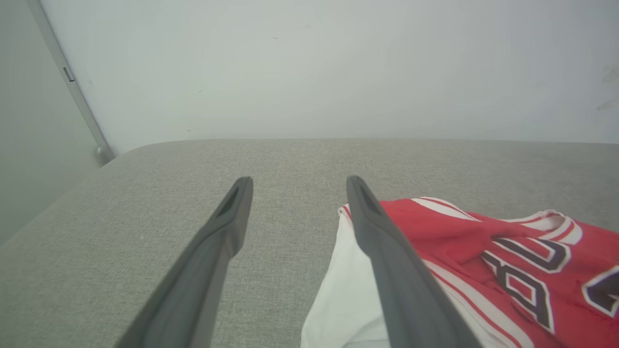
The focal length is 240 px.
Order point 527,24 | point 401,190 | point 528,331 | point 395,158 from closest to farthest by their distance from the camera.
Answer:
point 528,331
point 401,190
point 395,158
point 527,24

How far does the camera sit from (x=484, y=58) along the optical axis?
539 millimetres

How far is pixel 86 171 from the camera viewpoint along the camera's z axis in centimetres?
64.6

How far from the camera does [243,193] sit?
0.304 feet

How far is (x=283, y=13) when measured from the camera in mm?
516

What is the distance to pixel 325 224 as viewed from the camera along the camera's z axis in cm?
25.2

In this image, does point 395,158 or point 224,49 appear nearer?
point 395,158

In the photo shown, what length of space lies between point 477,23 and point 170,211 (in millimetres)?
686

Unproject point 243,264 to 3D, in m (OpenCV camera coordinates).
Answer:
(-0.059, 0.089, 0.216)

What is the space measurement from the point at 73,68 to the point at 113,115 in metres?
0.146

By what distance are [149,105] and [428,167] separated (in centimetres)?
70.8

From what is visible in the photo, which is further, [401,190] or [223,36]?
[223,36]

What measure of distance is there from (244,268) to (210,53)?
54.0 centimetres

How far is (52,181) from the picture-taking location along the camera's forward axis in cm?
55.2

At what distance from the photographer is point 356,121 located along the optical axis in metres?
0.639

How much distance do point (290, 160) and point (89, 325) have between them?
0.280 m

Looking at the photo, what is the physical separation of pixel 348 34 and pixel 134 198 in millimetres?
519

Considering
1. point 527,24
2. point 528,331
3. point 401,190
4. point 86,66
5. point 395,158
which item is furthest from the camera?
point 86,66

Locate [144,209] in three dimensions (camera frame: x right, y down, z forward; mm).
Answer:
(-201, 51, 285)

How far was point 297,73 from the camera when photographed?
58.1 centimetres

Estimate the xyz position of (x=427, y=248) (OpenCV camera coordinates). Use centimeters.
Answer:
(10.2, 7.0, 20.2)

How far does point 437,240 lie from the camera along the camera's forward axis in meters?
0.200
